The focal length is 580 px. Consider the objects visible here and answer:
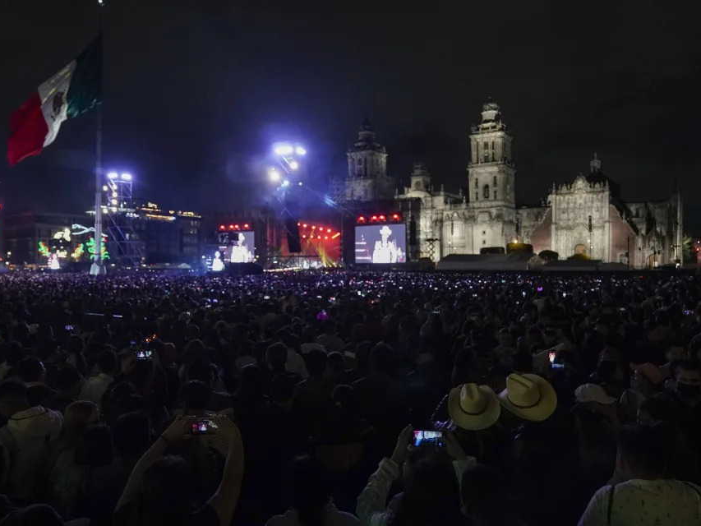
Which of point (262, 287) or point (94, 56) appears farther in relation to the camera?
point (94, 56)

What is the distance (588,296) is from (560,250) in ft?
212

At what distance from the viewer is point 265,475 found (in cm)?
427

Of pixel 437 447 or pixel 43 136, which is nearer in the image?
pixel 437 447

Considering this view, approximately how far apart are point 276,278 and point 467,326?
26.0 m

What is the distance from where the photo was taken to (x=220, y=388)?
6.24 meters

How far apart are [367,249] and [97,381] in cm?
5808

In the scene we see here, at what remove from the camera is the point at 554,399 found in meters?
4.03

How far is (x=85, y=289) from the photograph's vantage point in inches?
801

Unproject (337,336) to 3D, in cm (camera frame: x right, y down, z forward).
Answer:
(-22, 121, 957)

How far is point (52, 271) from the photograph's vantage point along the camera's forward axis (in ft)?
172

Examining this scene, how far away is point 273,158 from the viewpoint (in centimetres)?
4830

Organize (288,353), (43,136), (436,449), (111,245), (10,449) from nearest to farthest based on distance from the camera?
(436,449) → (10,449) → (288,353) → (43,136) → (111,245)

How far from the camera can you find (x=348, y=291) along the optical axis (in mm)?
19078

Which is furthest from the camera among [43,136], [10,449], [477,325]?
[43,136]

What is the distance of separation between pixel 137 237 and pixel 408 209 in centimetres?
3748

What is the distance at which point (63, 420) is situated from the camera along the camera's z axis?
4404 mm

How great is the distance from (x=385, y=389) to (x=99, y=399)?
118 inches

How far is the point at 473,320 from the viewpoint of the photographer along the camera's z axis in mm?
10061

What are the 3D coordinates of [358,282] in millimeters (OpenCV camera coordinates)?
(410, 965, 28972)

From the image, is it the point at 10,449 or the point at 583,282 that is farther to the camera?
the point at 583,282

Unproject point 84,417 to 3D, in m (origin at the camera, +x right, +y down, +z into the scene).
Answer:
(-1.94, 1.12, 4.21)

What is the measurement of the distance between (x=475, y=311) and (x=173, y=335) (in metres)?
6.47
